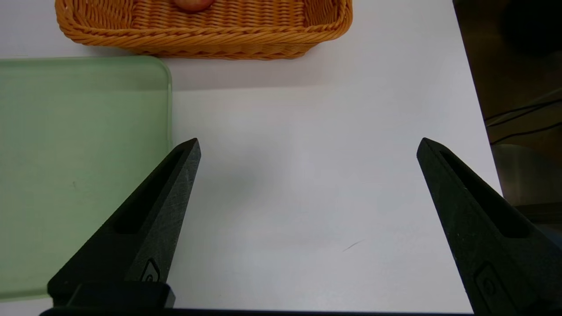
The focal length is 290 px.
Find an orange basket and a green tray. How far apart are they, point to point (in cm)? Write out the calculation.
Orange basket: at (244, 29), depth ≈ 29.0 cm
Green tray: at (86, 139), depth ≈ 33.4 cm
Gap in the image plane ≈ 22.2 cm
Depth gap = 33.4 - 29.0 = 4.4 cm
Total distance = sqrt(gap in the image plane^2 + depth gap^2) = sqrt(22.2^2 + 4.4^2) = 22.6 cm
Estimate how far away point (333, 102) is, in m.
0.376
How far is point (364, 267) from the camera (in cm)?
32.4
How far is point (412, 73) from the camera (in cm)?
39.8
